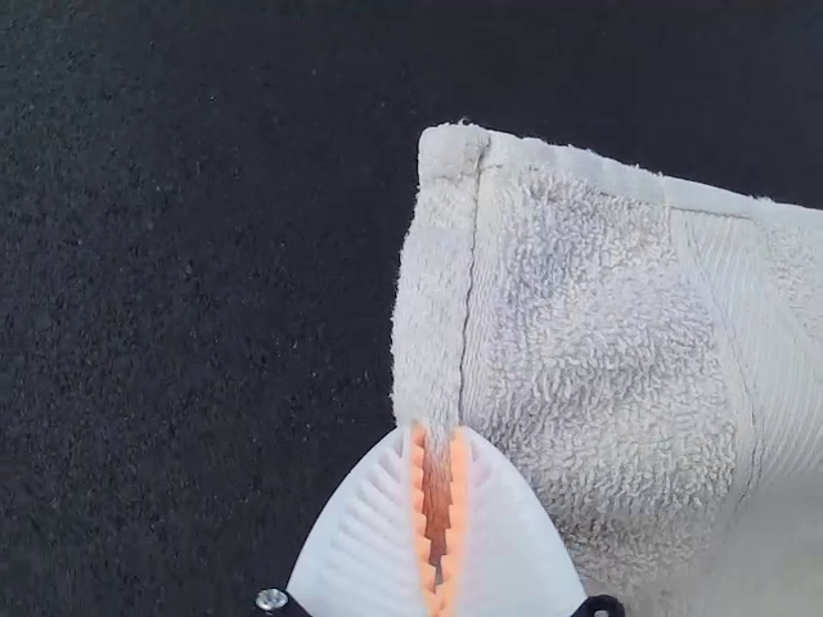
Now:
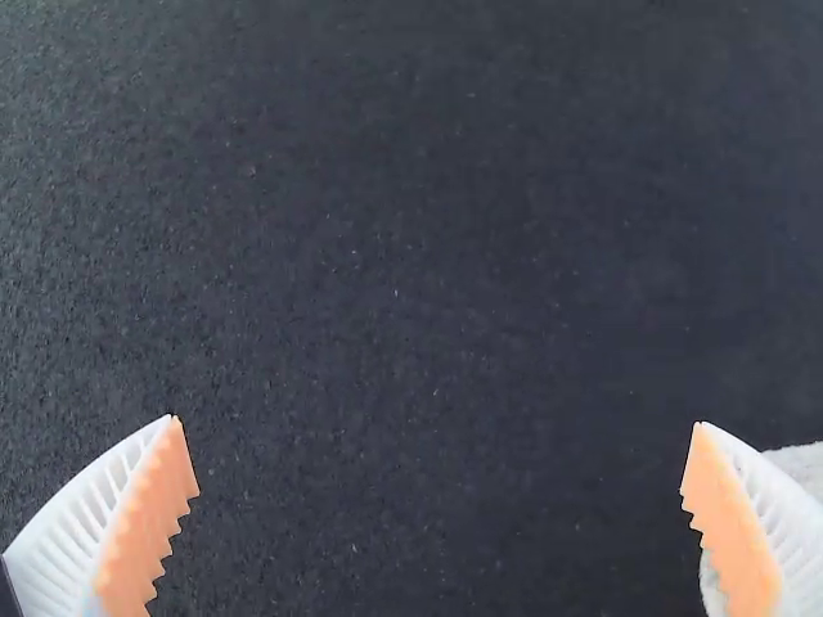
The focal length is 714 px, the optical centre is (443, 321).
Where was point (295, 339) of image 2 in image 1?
[269, 526]
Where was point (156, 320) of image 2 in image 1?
[91, 495]
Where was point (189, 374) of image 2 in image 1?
[144, 568]
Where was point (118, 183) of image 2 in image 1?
[15, 285]
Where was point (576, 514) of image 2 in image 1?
out of view
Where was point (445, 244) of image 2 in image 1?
hidden
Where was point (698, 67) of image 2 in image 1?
[774, 88]
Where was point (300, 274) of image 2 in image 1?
[266, 435]
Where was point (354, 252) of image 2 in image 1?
[337, 401]
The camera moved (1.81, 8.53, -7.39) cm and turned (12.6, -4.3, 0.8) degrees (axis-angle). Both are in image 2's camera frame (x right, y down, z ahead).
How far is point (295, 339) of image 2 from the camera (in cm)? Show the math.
In image 1: (269, 526)
Lens distortion: too large to triangulate
Depth ≈ 23.5 cm
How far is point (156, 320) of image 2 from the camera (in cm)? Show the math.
In image 1: (91, 495)
Lens distortion: too large to triangulate
Depth ≈ 23.3 cm
